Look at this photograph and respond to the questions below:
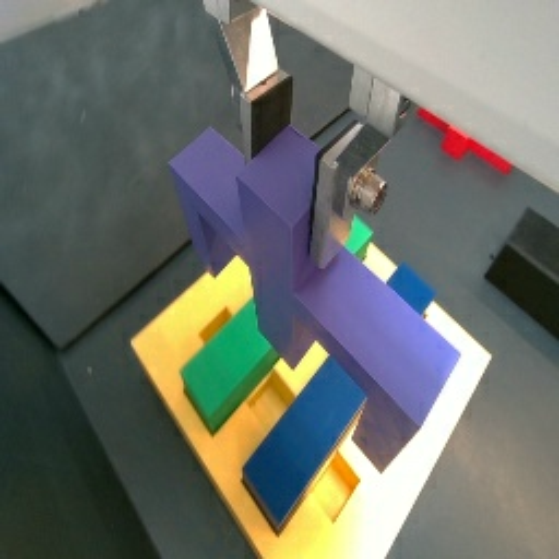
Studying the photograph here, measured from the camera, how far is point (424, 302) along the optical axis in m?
0.297

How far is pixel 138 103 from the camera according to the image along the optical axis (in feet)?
1.220

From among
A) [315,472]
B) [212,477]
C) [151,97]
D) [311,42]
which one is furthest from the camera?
[311,42]

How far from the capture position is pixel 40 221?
329 mm

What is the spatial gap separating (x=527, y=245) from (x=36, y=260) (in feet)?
1.817

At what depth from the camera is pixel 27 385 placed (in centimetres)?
26.9

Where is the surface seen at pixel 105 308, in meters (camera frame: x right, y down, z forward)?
(-0.180, 0.022, 0.366)

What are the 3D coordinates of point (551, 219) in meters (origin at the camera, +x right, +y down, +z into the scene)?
(0.381, -0.064, 0.464)

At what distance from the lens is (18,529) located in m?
0.178

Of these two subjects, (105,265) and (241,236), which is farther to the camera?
(105,265)

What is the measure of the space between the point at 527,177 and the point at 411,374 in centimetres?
50.1

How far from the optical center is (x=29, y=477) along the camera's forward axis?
209 millimetres

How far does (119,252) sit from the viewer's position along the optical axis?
1.214ft

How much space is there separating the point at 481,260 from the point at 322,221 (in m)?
0.385

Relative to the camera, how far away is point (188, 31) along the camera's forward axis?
397 millimetres

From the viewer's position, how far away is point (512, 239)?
419 millimetres

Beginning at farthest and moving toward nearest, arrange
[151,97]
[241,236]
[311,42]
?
[311,42] → [151,97] → [241,236]

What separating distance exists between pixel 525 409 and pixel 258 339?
0.281 meters

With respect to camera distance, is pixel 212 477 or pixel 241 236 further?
pixel 212 477

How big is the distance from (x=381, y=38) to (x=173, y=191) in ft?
1.190

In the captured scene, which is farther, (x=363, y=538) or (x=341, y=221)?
(x=363, y=538)

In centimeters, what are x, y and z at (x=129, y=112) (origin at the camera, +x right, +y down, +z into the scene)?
(-15.5, -13.8, 36.7)

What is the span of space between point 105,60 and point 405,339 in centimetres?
36.4
